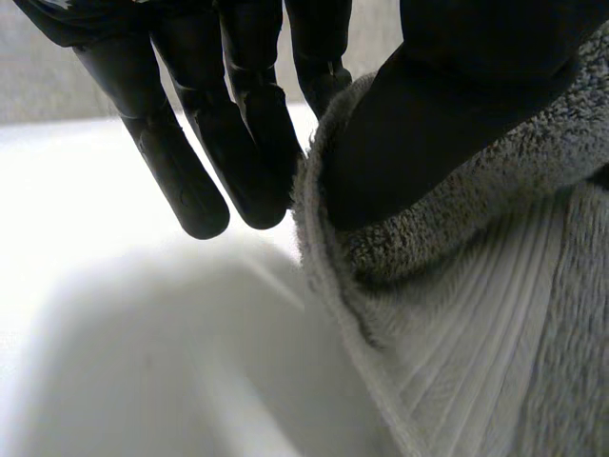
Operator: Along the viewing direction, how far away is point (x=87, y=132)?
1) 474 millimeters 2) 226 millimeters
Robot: 1)
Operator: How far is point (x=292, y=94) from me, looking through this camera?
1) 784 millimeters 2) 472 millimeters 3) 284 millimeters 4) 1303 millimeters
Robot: 1)
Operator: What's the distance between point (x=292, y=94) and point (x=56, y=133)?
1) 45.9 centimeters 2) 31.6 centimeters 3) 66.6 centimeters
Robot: 1)
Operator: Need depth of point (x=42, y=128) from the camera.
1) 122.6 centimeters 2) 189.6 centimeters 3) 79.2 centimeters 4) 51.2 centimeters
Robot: 4)
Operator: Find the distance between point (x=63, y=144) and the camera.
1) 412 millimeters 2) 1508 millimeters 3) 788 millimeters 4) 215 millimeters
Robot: 1)
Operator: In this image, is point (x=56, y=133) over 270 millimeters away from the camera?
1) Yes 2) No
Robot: 1)
